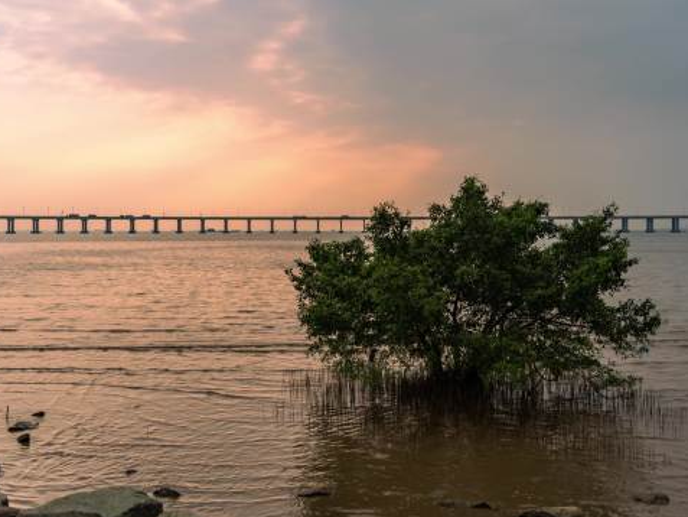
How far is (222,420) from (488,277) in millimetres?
8746

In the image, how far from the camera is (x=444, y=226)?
2476 centimetres

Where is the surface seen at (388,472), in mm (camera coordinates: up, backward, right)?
(-4741, -17354, 988)

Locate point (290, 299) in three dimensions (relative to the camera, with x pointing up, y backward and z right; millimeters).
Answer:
(-3308, -62888, -4297)

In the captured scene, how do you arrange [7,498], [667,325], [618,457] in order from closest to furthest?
1. [7,498]
2. [618,457]
3. [667,325]

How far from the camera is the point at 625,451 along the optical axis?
1894 cm

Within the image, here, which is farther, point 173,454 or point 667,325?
point 667,325

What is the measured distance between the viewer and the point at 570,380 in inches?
972

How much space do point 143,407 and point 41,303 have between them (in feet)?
128

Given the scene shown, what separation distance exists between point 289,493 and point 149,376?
581 inches

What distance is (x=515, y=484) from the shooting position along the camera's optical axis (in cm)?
1651

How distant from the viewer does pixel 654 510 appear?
1495 cm

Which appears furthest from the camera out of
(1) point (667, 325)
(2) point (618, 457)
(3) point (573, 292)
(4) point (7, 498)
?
(1) point (667, 325)

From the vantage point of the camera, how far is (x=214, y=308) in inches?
2191

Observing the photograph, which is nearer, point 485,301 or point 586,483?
point 586,483

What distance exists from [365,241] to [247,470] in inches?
515

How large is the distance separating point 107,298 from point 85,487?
1960 inches

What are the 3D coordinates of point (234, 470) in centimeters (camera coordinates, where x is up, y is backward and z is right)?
(-477, -1766, -248)

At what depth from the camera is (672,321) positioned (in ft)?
154

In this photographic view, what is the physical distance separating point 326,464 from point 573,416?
827 centimetres

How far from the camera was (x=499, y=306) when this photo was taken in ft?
78.9

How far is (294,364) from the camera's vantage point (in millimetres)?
31838

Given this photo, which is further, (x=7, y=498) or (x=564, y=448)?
(x=564, y=448)
